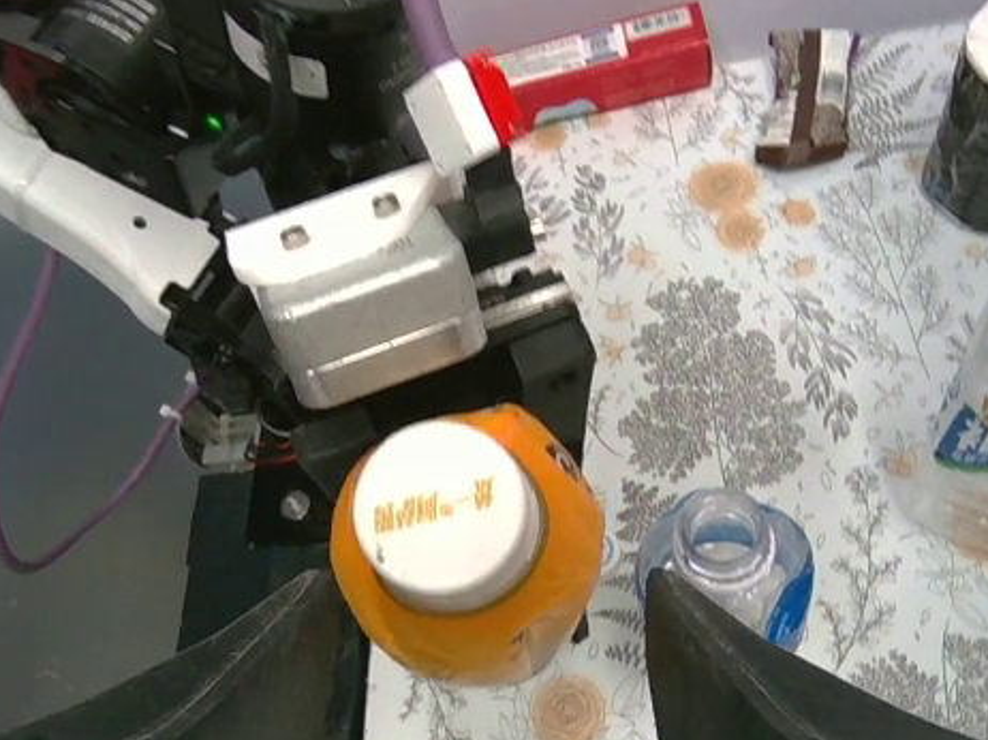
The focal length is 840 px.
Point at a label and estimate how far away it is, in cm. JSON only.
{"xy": [664, 22], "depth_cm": 59.1}
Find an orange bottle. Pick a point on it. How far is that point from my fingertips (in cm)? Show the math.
Where the fingertips would meet: at (489, 590), depth ≈ 14.9 cm
Orange bottle: at (469, 520), depth ≈ 13.5 cm
Ahead = object depth − fingertip depth = 13.5 − 14.9 = -1.4 cm
Right of the fingertips ≈ -0.3 cm
Down from the fingertips ≈ -1.3 cm
Distance = √(ahead² + right² + down²) = √((-1.4)² + (-0.3)² + (-1.3)²) = 1.9 cm
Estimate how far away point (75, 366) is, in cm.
64.2
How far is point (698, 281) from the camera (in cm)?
54.0
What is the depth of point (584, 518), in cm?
17.7
